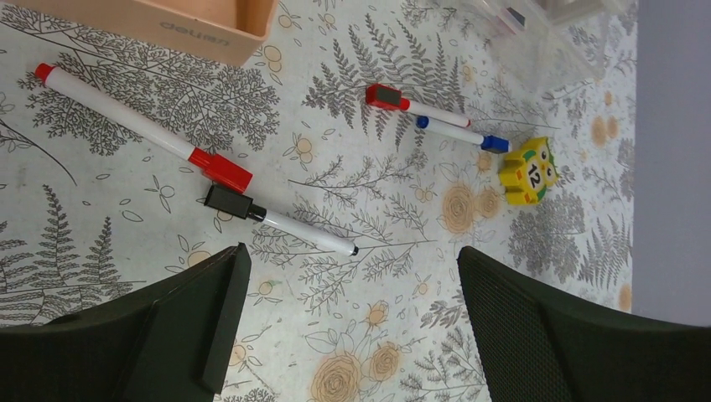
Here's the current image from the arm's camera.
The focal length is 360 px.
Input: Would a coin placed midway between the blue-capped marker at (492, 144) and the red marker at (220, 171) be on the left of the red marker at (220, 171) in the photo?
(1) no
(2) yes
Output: (1)
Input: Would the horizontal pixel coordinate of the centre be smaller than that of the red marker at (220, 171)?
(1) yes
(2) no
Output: (2)
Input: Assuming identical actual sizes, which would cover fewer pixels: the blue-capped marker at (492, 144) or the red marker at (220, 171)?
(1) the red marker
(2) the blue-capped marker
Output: (2)
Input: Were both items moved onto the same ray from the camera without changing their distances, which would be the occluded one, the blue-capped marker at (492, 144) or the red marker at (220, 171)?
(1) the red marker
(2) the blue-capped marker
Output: (2)
